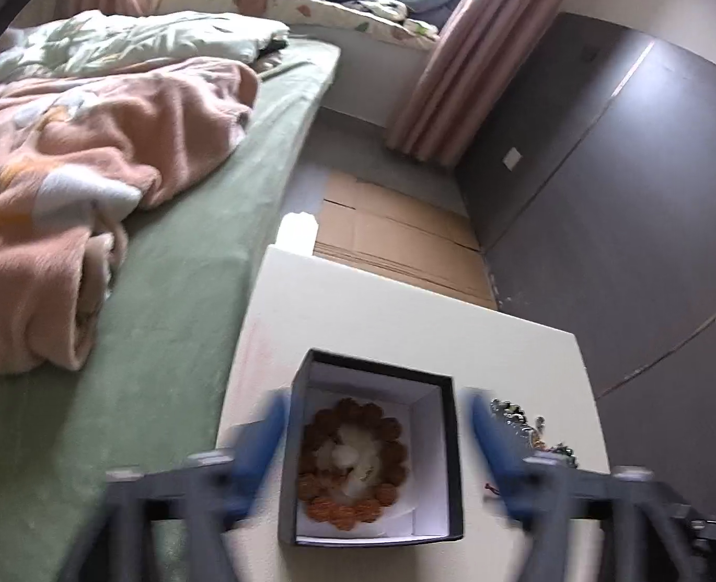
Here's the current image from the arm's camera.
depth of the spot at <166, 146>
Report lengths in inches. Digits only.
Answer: 10.9
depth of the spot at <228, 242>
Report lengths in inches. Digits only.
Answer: 11.5
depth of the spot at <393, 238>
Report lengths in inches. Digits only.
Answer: 44.4
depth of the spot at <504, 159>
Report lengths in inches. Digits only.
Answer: 48.7
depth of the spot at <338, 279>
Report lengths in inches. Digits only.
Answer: 12.2
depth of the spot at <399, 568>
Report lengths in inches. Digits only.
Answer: 6.4
